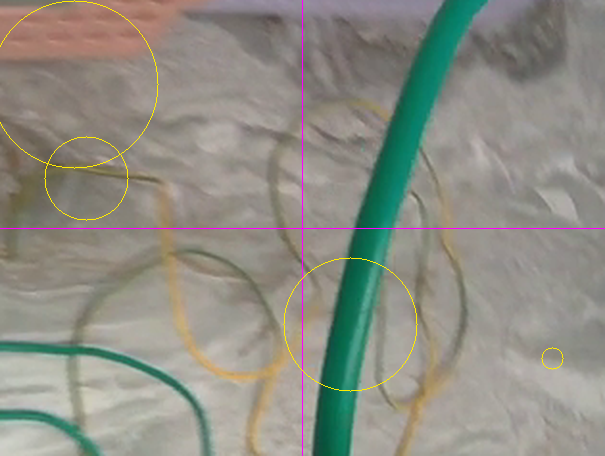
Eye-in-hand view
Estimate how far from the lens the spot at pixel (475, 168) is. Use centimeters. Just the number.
43.5
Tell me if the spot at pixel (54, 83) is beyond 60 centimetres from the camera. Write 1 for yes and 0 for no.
0
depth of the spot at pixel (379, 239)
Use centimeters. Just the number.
6.6
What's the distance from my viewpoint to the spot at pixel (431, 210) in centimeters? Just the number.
40.5
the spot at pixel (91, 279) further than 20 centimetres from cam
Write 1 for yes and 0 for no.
1
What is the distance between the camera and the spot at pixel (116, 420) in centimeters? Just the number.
28.2
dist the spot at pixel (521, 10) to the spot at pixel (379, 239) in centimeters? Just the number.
48.6
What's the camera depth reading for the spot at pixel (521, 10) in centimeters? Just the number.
50.7
